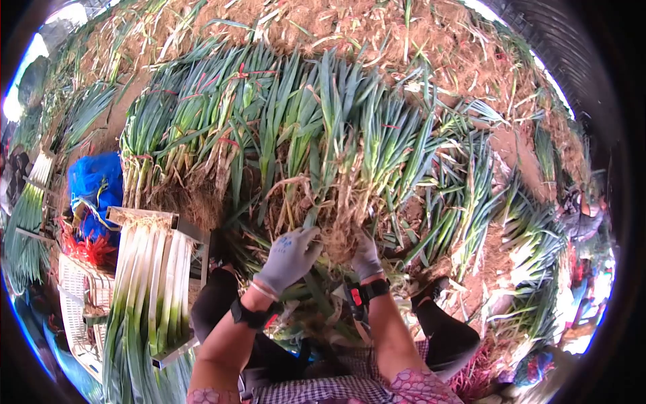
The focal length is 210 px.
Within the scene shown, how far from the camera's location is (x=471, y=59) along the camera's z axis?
2.885ft

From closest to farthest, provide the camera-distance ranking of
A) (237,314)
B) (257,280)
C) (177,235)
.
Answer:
(237,314)
(257,280)
(177,235)

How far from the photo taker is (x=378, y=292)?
380 millimetres

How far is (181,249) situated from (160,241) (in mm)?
66

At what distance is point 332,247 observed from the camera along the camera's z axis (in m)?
0.451

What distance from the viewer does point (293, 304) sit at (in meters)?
0.544

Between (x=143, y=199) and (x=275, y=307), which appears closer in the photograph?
(x=275, y=307)

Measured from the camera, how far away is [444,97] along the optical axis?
108.5 centimetres

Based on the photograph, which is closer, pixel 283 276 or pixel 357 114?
pixel 283 276

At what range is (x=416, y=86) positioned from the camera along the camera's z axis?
106.2 cm

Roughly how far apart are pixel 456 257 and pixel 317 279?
661 millimetres

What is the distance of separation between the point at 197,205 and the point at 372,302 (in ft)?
2.167

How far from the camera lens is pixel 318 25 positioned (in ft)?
2.926

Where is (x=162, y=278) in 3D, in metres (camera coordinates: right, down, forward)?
(-0.373, 0.213, 0.393)

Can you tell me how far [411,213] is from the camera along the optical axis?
31.52 inches

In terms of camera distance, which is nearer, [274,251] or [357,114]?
[274,251]

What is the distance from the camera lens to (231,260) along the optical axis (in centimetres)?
66.6

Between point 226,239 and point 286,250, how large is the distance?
47.2 centimetres

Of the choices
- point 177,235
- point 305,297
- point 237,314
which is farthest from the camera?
point 305,297

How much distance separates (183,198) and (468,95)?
1896 millimetres

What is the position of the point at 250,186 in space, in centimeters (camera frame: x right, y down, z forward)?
(-22.6, -3.0, 77.1)

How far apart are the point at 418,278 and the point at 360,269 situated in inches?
17.38

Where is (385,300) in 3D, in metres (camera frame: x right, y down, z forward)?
(0.157, 0.220, 0.368)
